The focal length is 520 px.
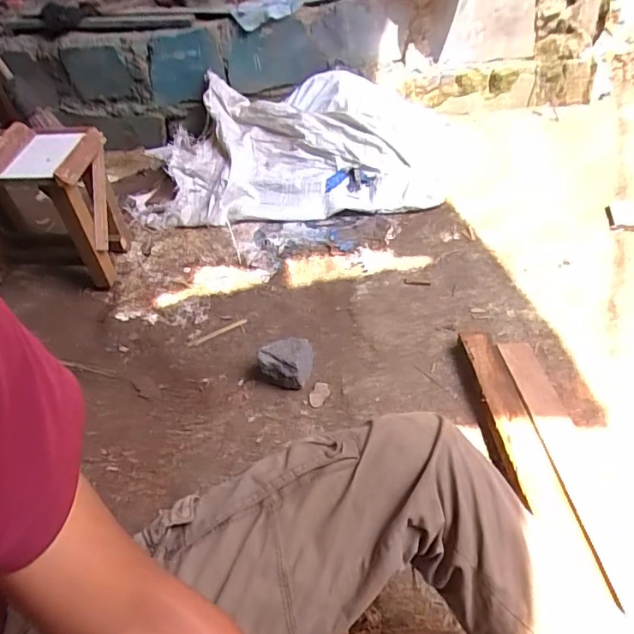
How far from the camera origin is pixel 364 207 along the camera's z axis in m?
1.376

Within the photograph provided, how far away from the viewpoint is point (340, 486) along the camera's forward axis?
1.538ft

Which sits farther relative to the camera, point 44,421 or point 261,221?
point 261,221

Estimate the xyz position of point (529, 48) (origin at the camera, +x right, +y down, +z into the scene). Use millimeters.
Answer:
(668, -842, 1637)

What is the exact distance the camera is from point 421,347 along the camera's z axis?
104.7cm

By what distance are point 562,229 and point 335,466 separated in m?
1.004

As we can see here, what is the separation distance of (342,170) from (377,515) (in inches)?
42.86

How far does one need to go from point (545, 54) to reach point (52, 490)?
185.2cm

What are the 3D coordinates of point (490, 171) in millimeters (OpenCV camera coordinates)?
(448, -375, 1345)

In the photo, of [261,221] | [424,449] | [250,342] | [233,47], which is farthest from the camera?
[233,47]

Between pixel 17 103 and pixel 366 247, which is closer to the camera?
pixel 366 247

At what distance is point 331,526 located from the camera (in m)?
0.452

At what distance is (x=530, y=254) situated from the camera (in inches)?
47.32

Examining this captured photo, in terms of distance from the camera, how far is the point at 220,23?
1.542 metres

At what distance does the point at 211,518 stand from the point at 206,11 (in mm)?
1525

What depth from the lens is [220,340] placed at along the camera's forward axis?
3.655 feet

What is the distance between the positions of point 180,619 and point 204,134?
4.684 ft

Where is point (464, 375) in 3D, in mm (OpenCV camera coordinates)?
(277, 110, 976)

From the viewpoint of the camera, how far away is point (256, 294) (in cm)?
119.7

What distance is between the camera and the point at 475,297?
111.0cm

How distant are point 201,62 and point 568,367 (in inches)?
51.50

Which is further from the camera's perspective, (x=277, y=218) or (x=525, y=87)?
(x=525, y=87)

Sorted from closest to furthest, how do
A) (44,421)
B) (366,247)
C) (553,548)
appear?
(44,421) → (553,548) → (366,247)
